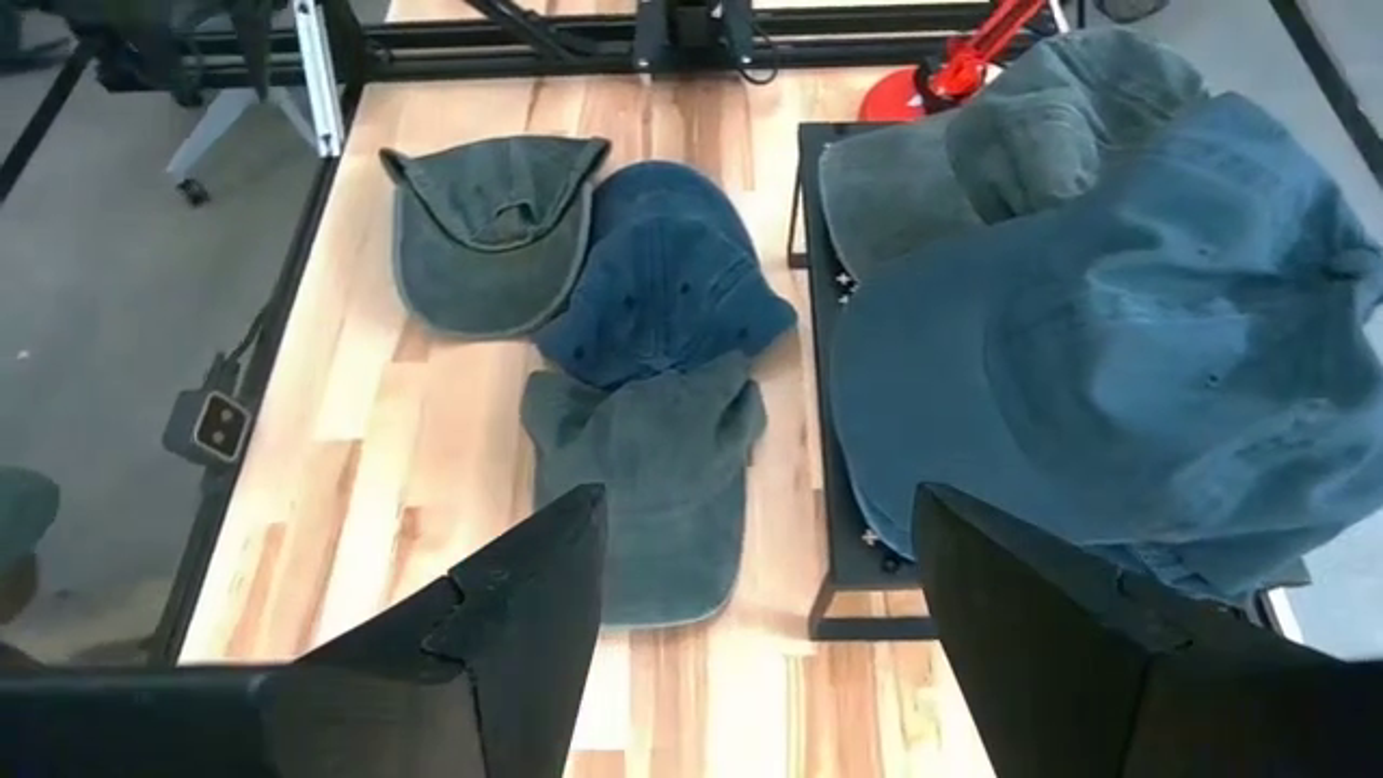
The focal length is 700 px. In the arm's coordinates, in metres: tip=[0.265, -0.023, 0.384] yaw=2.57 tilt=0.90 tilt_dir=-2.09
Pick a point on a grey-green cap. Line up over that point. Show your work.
Grey-green cap: pixel (638, 487)
Spot straight below the gripper: (756, 732)
Offset right in the image ~ -0.074 m
Offset up in the image ~ 0.144 m
Image right, in the arm's axes = (cos(yaw), sin(yaw)) = (cos(2.57), sin(2.57)) = (-0.841, 0.541)
Image up, in the arm's axes = (-sin(yaw), cos(yaw)) = (-0.541, -0.841)
Move = offset right * image right + offset up * image up = -0.074 * (-0.841, 0.541) + 0.144 * (-0.541, -0.841) = (-0.016, -0.161) m
Goal = tip + move = (0.265, -0.023) + (-0.016, -0.161) = (0.249, -0.184) m
Distance to move = sqrt((-0.016)**2 + (-0.161)**2) = 0.162 m
Lined up before the move (within 0.02 m)? 0.162 >= 0.02, so no
